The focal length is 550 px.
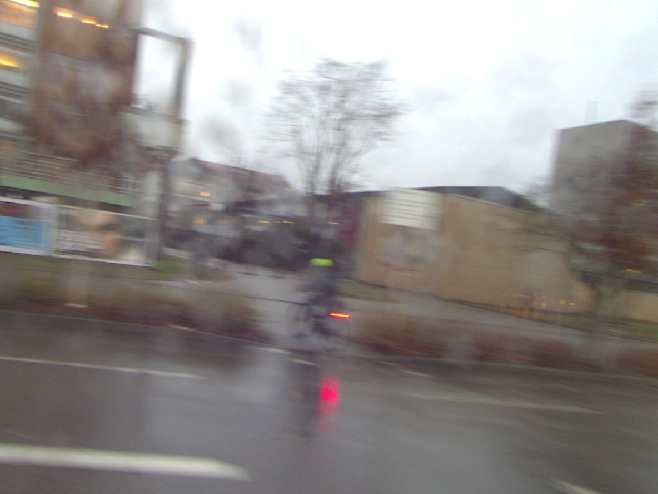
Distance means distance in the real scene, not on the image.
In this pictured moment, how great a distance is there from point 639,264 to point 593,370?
263cm

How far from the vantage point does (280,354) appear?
30.9ft

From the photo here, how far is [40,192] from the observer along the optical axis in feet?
61.2

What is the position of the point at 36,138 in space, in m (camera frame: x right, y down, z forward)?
(-5.33, -1.91, 9.62)

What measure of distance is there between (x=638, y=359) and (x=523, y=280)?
21.6 meters

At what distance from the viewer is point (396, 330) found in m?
11.7

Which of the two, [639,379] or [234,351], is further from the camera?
[639,379]

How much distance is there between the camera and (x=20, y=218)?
17494mm

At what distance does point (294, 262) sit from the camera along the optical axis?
44.0 meters

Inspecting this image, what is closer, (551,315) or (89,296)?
(89,296)

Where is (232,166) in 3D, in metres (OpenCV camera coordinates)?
(-8.89, -7.13, 49.92)

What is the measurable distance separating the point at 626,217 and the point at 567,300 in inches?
1028

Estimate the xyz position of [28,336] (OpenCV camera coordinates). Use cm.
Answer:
(-535, 153, 925)

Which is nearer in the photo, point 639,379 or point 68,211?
point 639,379

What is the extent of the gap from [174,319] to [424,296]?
2238cm

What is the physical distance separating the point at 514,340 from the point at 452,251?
61.6ft

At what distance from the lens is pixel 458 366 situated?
11364 millimetres

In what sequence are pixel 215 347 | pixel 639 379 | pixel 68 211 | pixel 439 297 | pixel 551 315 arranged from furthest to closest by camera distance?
pixel 439 297, pixel 551 315, pixel 68 211, pixel 639 379, pixel 215 347

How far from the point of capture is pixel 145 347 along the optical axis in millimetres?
9786

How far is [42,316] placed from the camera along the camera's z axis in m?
9.05

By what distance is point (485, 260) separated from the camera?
1319 inches

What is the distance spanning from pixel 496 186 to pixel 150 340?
162 feet

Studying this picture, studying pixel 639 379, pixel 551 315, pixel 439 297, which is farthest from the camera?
pixel 439 297
